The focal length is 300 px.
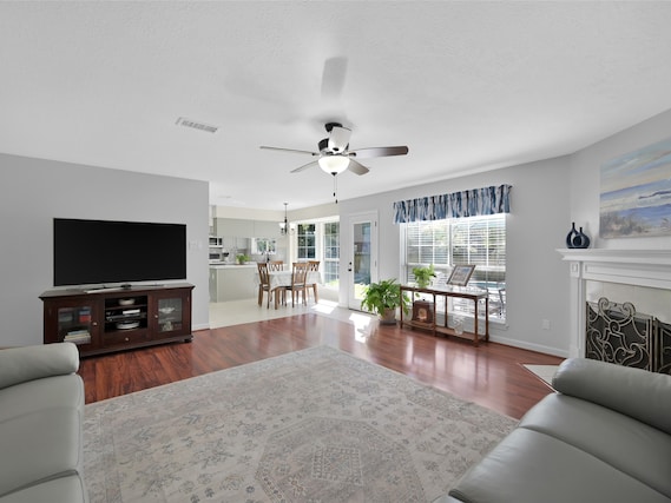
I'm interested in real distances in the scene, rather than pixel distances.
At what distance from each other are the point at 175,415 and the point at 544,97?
11.9 feet

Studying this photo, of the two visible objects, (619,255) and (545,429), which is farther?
(619,255)

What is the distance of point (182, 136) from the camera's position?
9.56 feet

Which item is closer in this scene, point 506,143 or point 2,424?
point 2,424

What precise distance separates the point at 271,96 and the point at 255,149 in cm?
119

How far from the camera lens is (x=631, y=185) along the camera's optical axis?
2.77 meters

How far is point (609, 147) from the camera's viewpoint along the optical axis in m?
3.02

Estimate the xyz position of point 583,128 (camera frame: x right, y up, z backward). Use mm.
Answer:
(2248, 1116, -2809)

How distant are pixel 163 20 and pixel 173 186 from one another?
3.45m

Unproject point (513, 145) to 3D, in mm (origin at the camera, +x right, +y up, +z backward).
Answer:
(1873, 1120, -3243)

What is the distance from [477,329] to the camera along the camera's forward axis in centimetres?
411

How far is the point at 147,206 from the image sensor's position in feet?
14.1

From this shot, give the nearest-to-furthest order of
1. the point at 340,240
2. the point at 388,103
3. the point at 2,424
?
the point at 2,424 < the point at 388,103 < the point at 340,240

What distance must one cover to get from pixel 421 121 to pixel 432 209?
2.36m

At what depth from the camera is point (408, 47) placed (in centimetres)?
167

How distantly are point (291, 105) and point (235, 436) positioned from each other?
2.40 m

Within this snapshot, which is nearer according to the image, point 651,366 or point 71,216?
point 651,366

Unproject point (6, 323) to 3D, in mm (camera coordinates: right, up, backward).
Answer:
(-3787, -827, -3422)

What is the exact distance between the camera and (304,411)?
7.73ft

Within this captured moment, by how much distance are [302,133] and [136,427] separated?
270 cm

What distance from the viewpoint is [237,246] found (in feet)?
27.4

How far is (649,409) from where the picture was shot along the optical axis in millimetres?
1425

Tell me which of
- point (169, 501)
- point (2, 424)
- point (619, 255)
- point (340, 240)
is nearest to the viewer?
point (2, 424)
